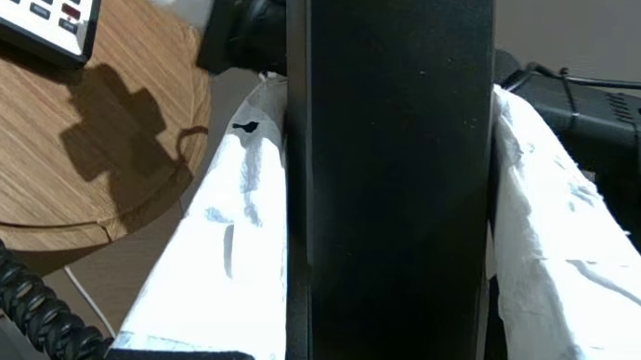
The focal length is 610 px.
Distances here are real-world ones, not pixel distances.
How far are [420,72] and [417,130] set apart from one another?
10mm

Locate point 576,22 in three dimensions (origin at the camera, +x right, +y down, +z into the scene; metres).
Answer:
(0.422, -0.258, 0.950)

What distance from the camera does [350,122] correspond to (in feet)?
0.35

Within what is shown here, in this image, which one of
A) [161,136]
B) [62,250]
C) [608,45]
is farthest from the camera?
[608,45]

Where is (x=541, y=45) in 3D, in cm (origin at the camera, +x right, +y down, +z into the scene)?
(37.3, -22.7, 97.8)

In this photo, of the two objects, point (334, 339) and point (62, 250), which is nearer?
point (334, 339)

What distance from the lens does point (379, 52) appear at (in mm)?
105

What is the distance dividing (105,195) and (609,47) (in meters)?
0.81

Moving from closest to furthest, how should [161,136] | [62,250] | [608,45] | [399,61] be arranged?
[399,61], [62,250], [161,136], [608,45]

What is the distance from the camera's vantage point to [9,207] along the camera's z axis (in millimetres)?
372

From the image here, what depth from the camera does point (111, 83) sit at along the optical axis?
485 millimetres

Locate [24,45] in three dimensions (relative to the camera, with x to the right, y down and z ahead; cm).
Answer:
(-20.1, -9.3, 40.6)

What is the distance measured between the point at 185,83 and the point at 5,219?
0.24 metres

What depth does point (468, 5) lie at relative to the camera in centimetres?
10.4

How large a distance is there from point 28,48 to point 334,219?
374 millimetres

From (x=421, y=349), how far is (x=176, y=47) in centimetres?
51.0

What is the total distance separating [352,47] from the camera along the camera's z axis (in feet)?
0.34

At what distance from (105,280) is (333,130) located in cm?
108.4

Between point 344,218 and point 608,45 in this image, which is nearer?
point 344,218

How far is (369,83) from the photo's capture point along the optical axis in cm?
10.6

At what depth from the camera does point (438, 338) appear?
117 millimetres

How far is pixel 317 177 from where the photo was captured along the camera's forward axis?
10.8 centimetres
